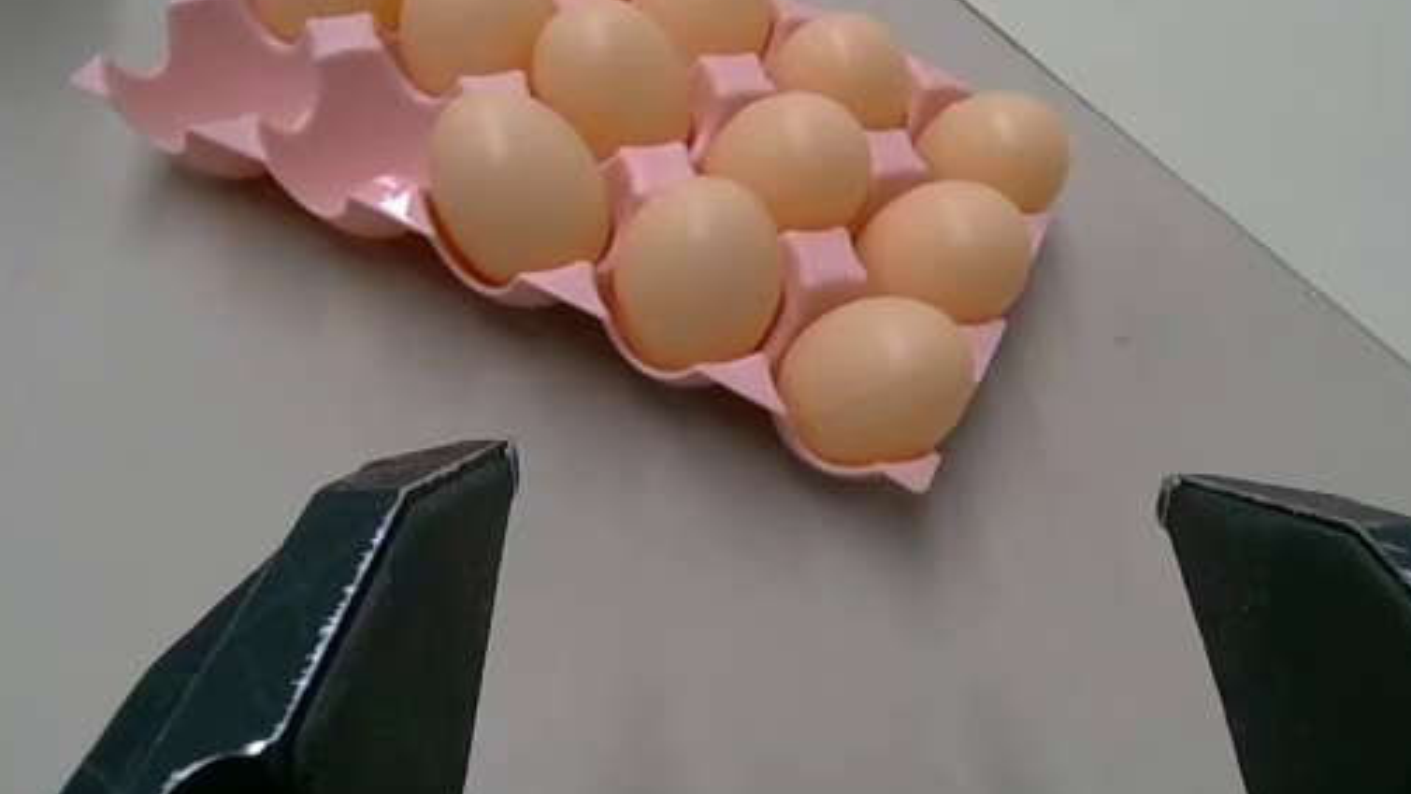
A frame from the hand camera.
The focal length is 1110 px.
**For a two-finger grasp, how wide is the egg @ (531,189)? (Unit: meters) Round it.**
about 0.04 m

